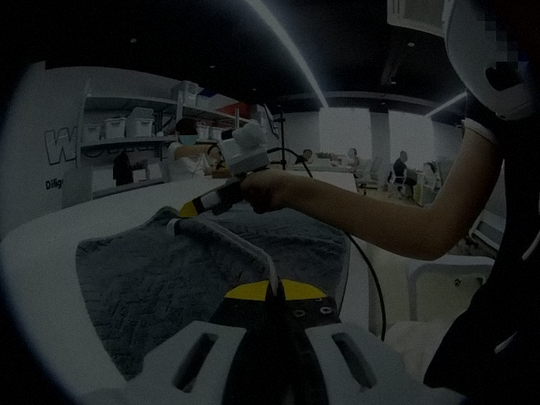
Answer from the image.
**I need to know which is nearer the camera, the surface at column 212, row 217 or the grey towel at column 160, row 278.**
The grey towel at column 160, row 278, I think.

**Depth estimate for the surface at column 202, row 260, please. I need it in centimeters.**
19.9 centimetres.

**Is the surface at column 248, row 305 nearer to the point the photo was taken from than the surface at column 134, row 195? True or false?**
True

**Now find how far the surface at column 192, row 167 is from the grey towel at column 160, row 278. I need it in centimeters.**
~150.3 centimetres

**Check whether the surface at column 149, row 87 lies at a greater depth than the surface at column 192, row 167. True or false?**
True

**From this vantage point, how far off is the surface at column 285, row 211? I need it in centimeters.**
The camera is 42.1 centimetres from the surface at column 285, row 211.

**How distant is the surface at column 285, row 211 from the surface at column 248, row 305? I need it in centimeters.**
roughly 34.8 centimetres

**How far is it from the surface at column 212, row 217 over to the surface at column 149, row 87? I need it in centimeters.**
roughly 327.4 centimetres

